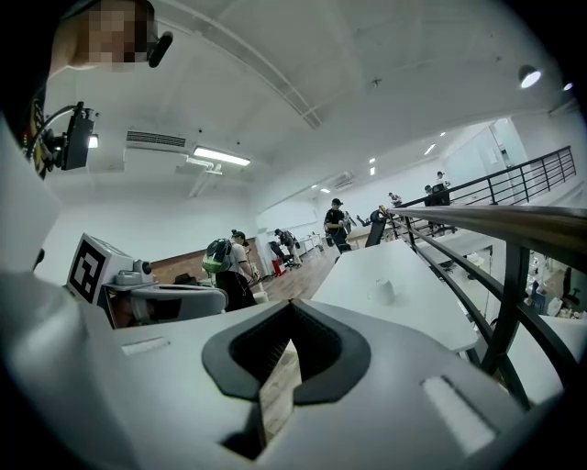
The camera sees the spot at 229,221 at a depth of 3.92 m.
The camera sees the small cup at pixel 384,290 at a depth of 0.42 m.
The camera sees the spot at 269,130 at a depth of 2.65 m.
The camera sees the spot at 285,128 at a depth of 2.71 m.
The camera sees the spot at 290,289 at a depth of 3.13 m.
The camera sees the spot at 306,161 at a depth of 3.31 m.
